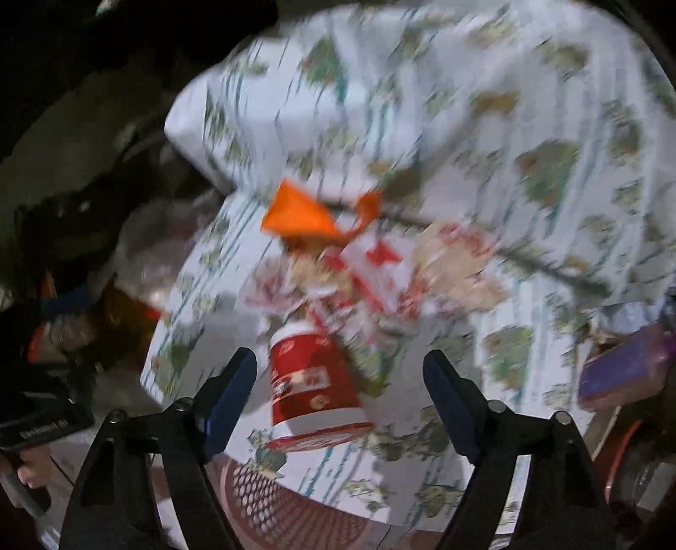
Q1. Say which is more distant from the camera: pixel <199, 336> or pixel <340, 235>.
[A] pixel <199, 336>
[B] pixel <340, 235>
A1. A

Q2. Say which is more distant from the camera: pixel <336, 207> or pixel <339, 100>.
[A] pixel <336, 207>
[B] pixel <339, 100>
A2. A

Q3. Find the distance between pixel <349, 261> and the camera.
[A] 26.2 cm
[B] 12.9 cm
A3. A

Q4. Checking: how far is pixel <349, 244> from my camera right now?
[A] 25.2 cm
[B] 35.6 cm
[C] 17.8 cm
A4. A

Q5. From the viewpoint of this shot, is pixel <525, 355> under 16 cm away?
[A] Yes
[B] No
A5. B

